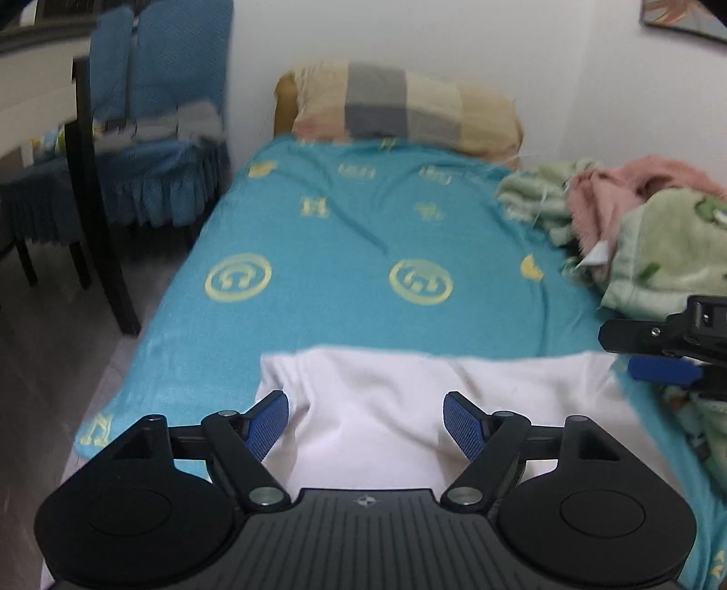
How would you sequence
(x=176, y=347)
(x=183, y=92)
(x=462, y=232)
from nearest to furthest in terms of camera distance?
(x=176, y=347) < (x=462, y=232) < (x=183, y=92)

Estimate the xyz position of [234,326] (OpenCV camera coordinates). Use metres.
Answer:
(-0.092, 0.007, 0.221)

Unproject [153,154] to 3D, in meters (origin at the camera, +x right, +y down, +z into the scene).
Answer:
(-0.557, -0.425, 0.679)

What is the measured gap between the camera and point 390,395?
0.622ft

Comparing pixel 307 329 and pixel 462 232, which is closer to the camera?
pixel 307 329

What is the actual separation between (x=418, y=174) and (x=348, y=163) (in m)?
0.117

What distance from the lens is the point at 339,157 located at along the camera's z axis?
45.0cm

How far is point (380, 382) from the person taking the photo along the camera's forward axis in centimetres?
19.4

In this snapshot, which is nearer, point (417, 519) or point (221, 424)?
point (417, 519)

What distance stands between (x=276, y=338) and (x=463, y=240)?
26.3 centimetres

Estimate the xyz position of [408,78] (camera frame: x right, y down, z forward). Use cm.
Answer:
(9.8, -56.7, 65.7)

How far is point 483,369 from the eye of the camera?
0.223m

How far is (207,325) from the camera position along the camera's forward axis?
216mm

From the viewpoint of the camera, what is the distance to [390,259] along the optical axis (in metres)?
0.317

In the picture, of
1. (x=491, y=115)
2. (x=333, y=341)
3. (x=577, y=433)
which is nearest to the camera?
(x=577, y=433)

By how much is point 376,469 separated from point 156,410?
129mm

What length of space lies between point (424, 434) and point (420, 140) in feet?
2.027

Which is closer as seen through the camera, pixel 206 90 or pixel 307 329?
pixel 307 329

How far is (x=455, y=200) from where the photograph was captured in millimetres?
464

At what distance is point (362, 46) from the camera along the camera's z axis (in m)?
0.719

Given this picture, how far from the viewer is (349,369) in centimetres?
19.7

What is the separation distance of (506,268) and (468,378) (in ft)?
0.702

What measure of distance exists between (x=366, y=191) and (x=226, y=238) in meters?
0.195
